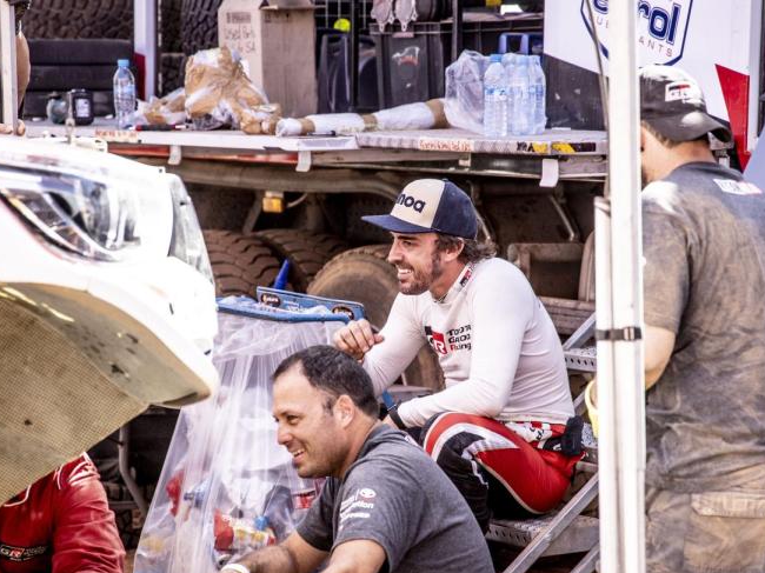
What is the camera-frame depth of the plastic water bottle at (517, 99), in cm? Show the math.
Opposite edges: (514, 53), (517, 135)
True span across the line of sight: about 40.0 cm
Span in pixels = sqrt((517 - 514)^2 + (135 - 53)^2) = 82 px
Focal length: about 1460 px
Depth = focal length * true span / span in pixels = 1460 * 40.0 / 82 = 712.2 cm
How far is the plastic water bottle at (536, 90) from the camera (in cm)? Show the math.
Opposite edges: (536, 55), (538, 134)
True span across the line of sight: about 39.0 cm
Span in pixels = sqrt((538 - 536)^2 + (134 - 55)^2) = 79 px
Depth = focal length * true span / span in pixels = 1460 * 39.0 / 79 = 720.8 cm
